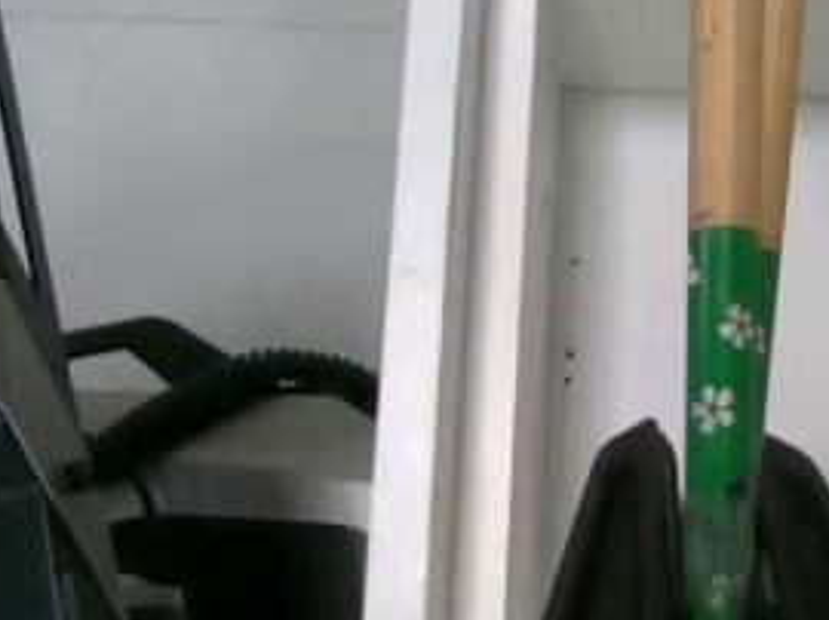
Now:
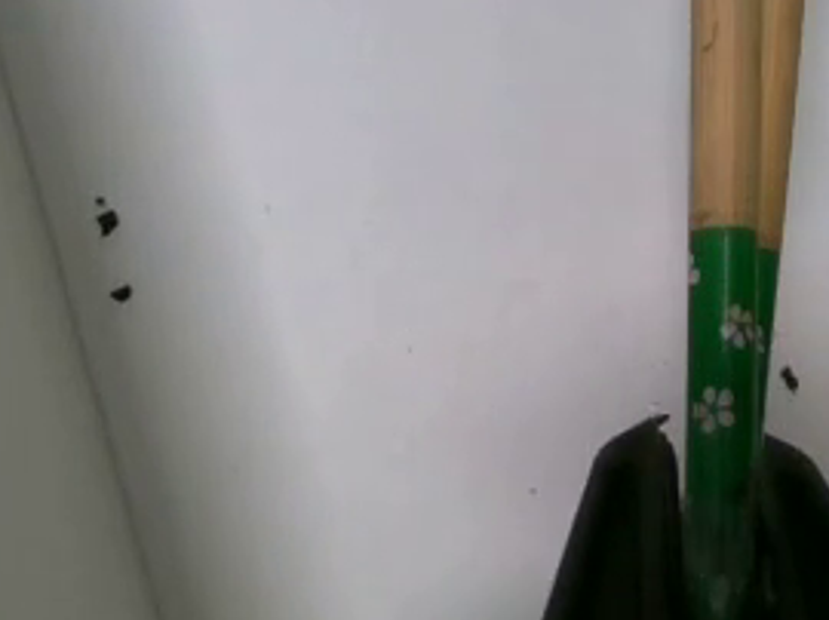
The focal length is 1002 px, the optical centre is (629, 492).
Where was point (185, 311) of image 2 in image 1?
[600, 389]
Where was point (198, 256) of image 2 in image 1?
[611, 370]
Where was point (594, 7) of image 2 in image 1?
[782, 316]
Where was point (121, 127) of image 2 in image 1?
[598, 320]
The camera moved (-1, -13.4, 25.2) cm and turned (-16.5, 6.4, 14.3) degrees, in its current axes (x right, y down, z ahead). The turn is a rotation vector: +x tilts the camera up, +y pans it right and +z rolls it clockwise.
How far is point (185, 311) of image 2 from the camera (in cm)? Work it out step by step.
Same point in image 1: (600, 389)
Lens distortion: small
With the camera's turn undone = (600, 389) rotated by (16.5, -6.4, -14.3) degrees = (416, 106)
Shift in x = 416 - 185 = 231 px
Pixels from centre = 416 - 629 = -213 px
Depth = (focal length * move right - pixels from centre * move ahead) / shift = (1002 * (-1) - (-213) * 25.2) / 231 = (-1002 - (-5367.6)) / 231 = 4365.6 / 231 = 18.9 cm
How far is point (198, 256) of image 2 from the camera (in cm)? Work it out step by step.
Same point in image 1: (611, 370)
Lens distortion: small
With the camera's turn undone = (611, 370) rotated by (16.5, -6.4, -14.3) degrees = (422, 82)
Shift in x = 422 - 198 = 224 px
Pixels from centre = 422 - 629 = -207 px
Depth = (focal length * move right - pixels from centre * move ahead) / shift = (1002 * (-1) - (-207) * 25.2) / 224 = (-1002 - (-5216.4)) / 224 = 4214.4 / 224 = 18.8 cm
